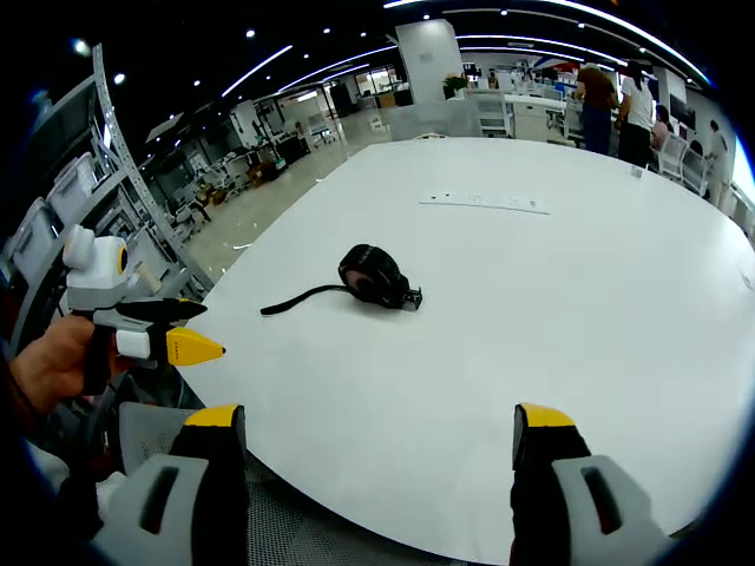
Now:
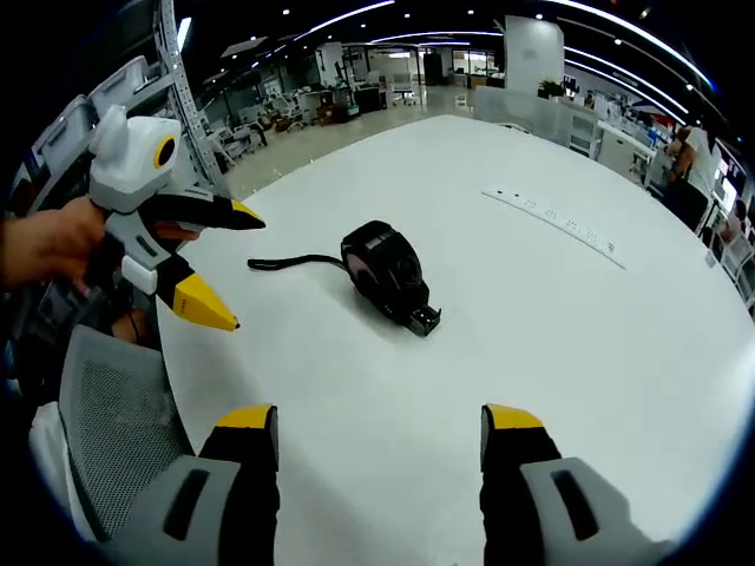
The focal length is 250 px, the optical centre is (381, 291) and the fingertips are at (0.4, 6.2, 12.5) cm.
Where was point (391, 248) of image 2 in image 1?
[375, 256]
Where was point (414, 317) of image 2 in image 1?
[405, 300]
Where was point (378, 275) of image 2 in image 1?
[373, 277]
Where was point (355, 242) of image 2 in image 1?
[349, 263]
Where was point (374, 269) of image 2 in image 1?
[369, 274]
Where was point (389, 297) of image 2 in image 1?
[384, 291]
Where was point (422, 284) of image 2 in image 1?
[401, 276]
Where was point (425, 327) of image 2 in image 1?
[414, 303]
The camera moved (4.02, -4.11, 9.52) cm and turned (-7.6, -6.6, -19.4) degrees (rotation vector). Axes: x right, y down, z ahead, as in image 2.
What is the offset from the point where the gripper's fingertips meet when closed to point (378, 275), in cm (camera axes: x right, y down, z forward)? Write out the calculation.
Match in image 1: (373, 277)
Lens distortion: small
Corrected for the turn = (373, 277) rotated by (7.6, 6.6, 19.4) degrees = (412, 247)
Parallax in x = 412 - 378 = 34 px
Pixels from centre = 412 - 381 = 31 px
Depth = (focal length * move right - pixels from centre * move ahead) / parallax = (250 * 4.02 - 31 * 9.52) / 34 = (1005 - 295.12) / 34 = 709.88 / 34 = 20.9 cm
Right of the camera = (x - centre x) * depth / focal length = (378 - 381) * 20.9 / 250 = -0.3 cm
Down from the camera = (y - centre y) * depth / focal length = (275 - 291) * 20.9 / 250 = -1.3 cm
From the fingertips = (right, down, depth) - fingertips = (-0.3, -1.3, 20.9) - (0.4, 6.2, 12.5) = (-0.7, -7.5, 8.4) cm
Between the fingers? no
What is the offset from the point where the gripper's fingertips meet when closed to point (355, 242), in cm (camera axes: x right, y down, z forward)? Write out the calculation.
Match in image 1: (349, 263)
Lens distortion: small
Corrected for the turn = (349, 263) rotated by (7.6, 6.6, 19.4) degrees = (394, 225)
Parallax in x = 394 - 355 = 39 px
Pixels from centre = 394 - 381 = 13 px
Depth = (focal length * move right - pixels from centre * move ahead) / parallax = (250 * 4.02 - 13 * 9.52) / 39 = (1005 - 123.76) / 39 = 881.24 / 39 = 22.6 cm
Right of the camera = (x - centre x) * depth / focal length = (355 - 381) * 22.6 / 250 = -2.4 cm
Down from the camera = (y - centre y) * depth / focal length = (242 - 291) * 22.6 / 250 = -4.4 cm
From the fingertips = (right, down, depth) - fingertips = (-2.4, -4.4, 22.6) - (0.4, 6.2, 12.5) = (-2.8, -10.6, 10.1) cm
Between the fingers? no
